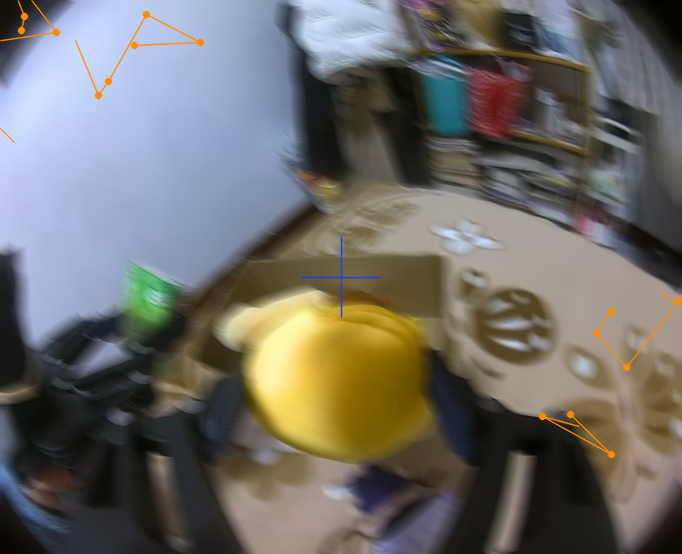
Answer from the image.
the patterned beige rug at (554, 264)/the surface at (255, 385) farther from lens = patterned beige rug at (554, 264)
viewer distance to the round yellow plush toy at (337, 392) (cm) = 9.2
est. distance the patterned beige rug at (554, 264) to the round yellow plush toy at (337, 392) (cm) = 40.6
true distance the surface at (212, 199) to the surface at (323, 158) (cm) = 51.6
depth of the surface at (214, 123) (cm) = 86.6
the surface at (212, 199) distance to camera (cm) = 101.5
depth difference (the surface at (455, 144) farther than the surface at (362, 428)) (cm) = 78.1
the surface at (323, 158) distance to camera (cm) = 103.3
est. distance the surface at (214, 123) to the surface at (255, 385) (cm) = 116.1
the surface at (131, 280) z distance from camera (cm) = 15.0
